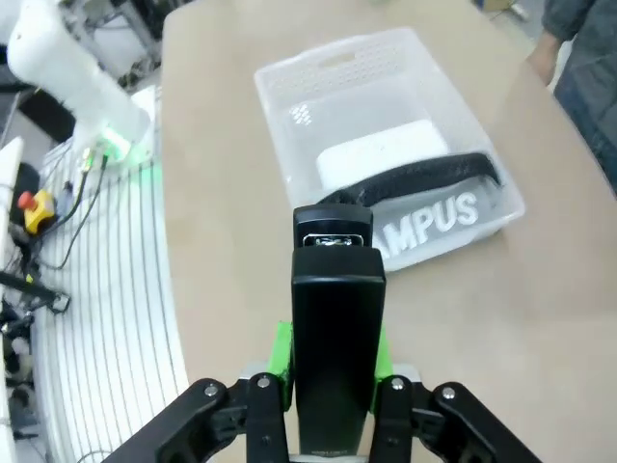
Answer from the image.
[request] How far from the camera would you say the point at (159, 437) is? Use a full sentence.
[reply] The point at (159, 437) appears at a camera distance of 7.6 cm.
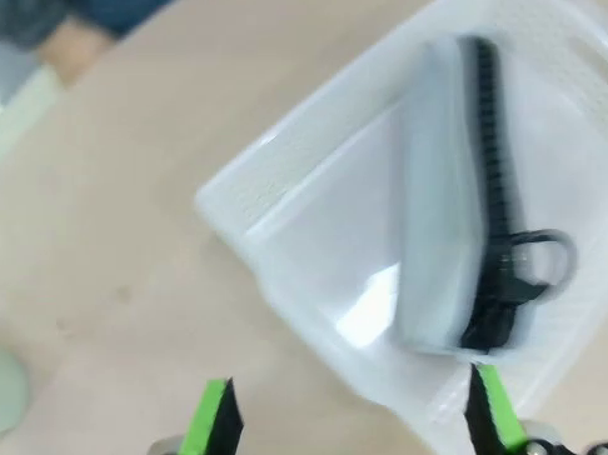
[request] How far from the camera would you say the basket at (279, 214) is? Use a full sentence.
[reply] The basket at (279, 214) appears at a camera distance of 32.0 cm.
